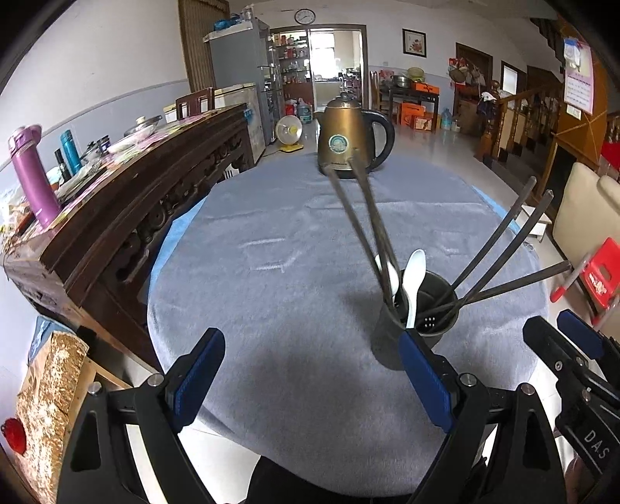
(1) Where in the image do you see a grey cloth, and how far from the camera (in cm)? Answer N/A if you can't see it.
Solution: 271,240, 43 cm
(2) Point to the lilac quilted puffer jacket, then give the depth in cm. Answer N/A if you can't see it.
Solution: N/A
